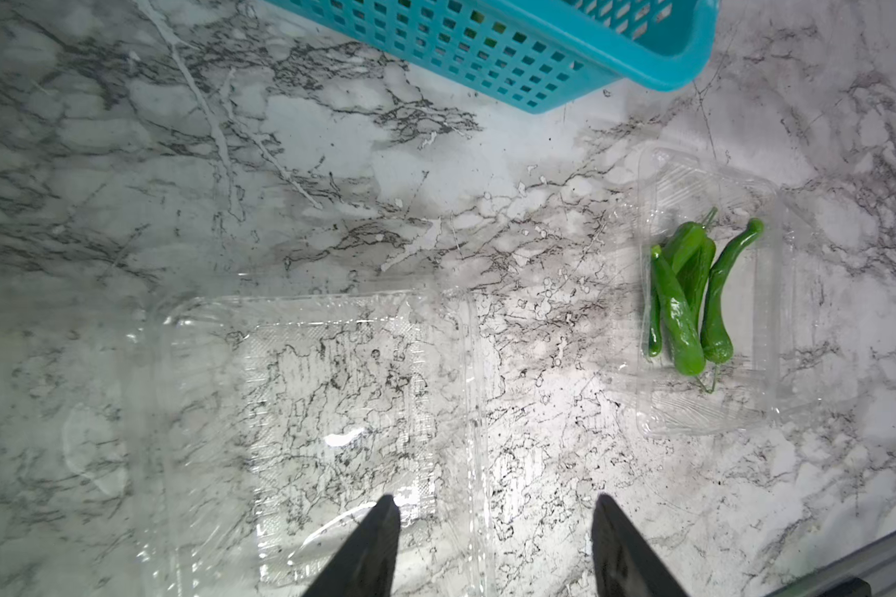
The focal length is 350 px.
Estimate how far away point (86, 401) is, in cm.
16.3
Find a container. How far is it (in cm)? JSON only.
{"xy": [306, 404], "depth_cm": 19.4}
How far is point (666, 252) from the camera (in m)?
0.272
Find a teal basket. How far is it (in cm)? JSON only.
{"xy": [534, 51], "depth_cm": 17.0}
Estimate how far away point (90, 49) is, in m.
0.162
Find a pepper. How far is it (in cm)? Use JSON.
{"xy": [683, 339], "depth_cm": 26.2}
